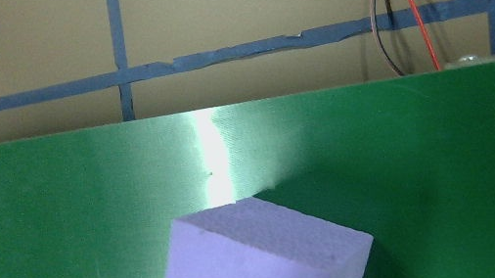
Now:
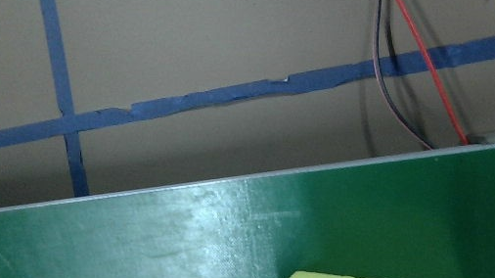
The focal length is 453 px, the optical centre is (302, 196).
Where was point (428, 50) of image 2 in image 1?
[419, 7]
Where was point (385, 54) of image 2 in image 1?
[383, 11]
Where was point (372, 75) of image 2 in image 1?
[370, 29]
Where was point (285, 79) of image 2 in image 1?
[298, 35]
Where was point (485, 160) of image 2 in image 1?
[439, 83]
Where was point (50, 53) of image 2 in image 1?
[110, 17]
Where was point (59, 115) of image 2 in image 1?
[115, 69]
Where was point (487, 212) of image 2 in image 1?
[440, 128]
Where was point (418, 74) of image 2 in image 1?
[411, 28]
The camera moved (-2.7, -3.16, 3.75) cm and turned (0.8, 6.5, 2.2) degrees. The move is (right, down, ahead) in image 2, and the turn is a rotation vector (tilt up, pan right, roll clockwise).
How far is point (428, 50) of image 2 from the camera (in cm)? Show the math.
Same point in image 1: (419, 7)
Lens distortion: small
Corrected for the turn = (419, 7) rotated by (-0.8, -6.5, -2.2) degrees = (358, 15)
Parallax in x = 358 - 428 = -70 px
Pixels from centre = 358 - 302 = 56 px
Depth = (focal length * move right - pixels from centre * move ahead) / parallax = (453 * (-2.7) - 56 * 3.75) / (-70) = (-1223.1 - 210) / (-70) = -1433.1 / (-70) = 20.5 cm
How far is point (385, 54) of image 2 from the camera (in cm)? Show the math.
Same point in image 1: (383, 11)
Lens distortion: small
Corrected for the turn = (383, 11) rotated by (-0.8, -6.5, -2.2) degrees = (324, 19)
Parallax in x = 324 - 385 = -61 px
Pixels from centre = 324 - 302 = 22 px
Depth = (focal length * move right - pixels from centre * move ahead) / parallax = (453 * (-2.7) - 22 * 3.75) / (-61) = (-1223.1 - 82.5) / (-61) = -1305.6 / (-61) = 21.4 cm
